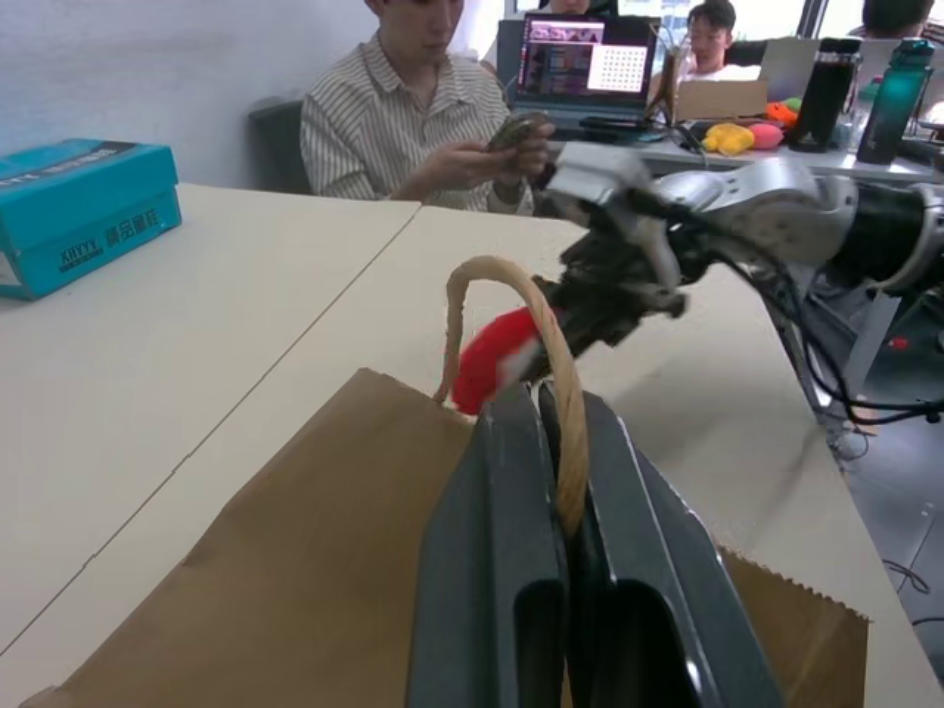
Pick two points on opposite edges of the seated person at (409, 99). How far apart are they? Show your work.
Actual size ~ 34.7 cm
Edge pixels: (309, 90), (508, 109)
Size in the image = sqrt((508 - 309)**2 + (109 - 90)**2) = 200 px
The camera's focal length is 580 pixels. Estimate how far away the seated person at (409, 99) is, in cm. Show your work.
Distance = focal length * actual size / size in the image = 580 * 34.7 / 200 = 100.6 cm
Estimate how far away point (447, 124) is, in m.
0.986
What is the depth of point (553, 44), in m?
1.194
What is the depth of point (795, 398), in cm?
44.9
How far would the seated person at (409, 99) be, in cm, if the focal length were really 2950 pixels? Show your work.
Distance = focal length * actual size / size in the image = 2950 * 34.7 / 200 = 511.8 cm
